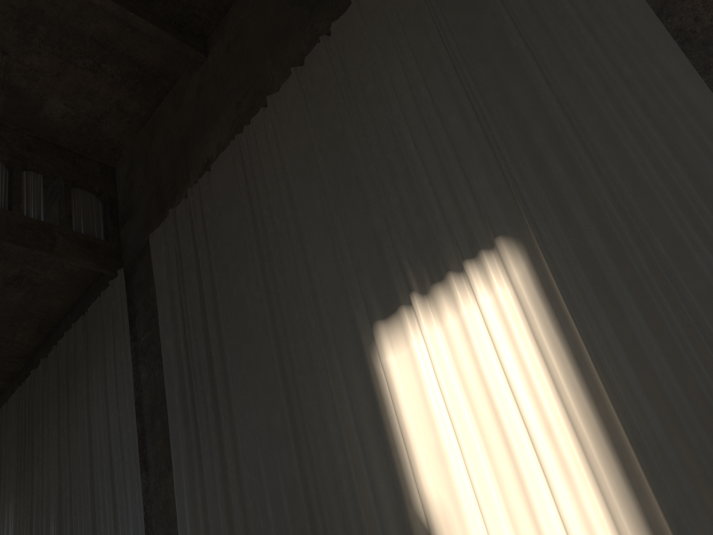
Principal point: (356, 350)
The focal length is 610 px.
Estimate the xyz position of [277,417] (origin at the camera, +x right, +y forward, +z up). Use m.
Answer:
(-0.95, 7.36, -0.81)

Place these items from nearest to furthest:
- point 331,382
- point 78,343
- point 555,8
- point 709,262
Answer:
point 709,262 < point 555,8 < point 331,382 < point 78,343

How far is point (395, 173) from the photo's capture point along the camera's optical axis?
21.9ft

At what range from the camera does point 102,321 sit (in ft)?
37.6

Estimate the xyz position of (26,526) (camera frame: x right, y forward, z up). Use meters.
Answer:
(-6.59, 12.20, -3.51)

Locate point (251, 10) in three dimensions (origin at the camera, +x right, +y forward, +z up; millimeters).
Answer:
(-1717, 9959, 5522)

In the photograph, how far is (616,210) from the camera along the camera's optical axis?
4893 millimetres

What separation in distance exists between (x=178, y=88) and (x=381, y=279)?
723 cm

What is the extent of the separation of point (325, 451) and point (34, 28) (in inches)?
342

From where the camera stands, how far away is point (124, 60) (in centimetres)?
1082

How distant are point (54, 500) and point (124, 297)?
4.09 meters

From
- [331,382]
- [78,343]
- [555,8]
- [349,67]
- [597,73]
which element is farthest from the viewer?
[78,343]

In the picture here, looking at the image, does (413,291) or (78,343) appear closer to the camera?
(413,291)

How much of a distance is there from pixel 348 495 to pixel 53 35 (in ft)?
30.1

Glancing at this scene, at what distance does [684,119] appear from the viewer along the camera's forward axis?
15.2 ft

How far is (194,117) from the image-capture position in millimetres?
10682

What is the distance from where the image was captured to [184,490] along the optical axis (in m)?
8.52

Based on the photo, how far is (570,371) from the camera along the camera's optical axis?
4.92 metres

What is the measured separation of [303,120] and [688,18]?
4.62 meters

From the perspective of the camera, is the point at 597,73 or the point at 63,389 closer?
the point at 597,73

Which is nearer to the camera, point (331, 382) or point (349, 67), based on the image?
point (331, 382)

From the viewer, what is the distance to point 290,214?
7.97 m

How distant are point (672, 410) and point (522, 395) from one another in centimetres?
118
